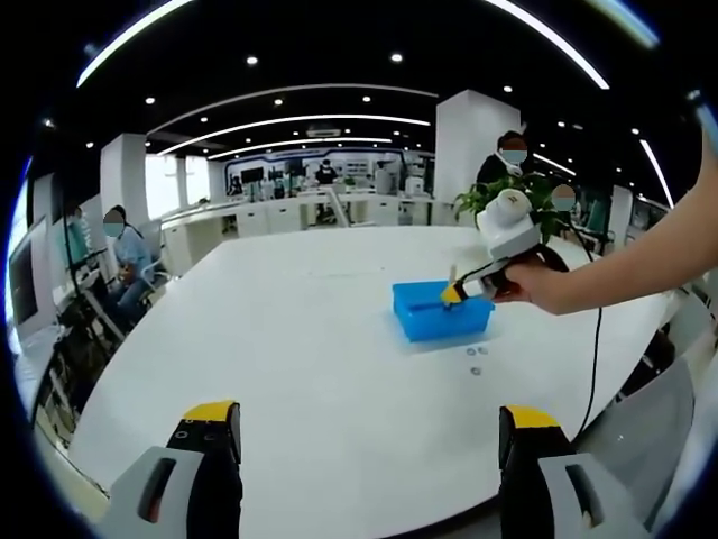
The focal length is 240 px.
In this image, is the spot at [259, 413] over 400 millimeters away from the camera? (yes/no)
No

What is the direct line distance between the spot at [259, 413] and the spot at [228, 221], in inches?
It's about 156.4 inches.

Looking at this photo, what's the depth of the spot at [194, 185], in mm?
Its depth is about 4151 millimeters.

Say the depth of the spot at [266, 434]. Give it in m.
0.223 meters or so.

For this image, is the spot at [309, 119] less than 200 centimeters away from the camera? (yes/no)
No

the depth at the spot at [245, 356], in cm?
Around 33.9 centimeters.

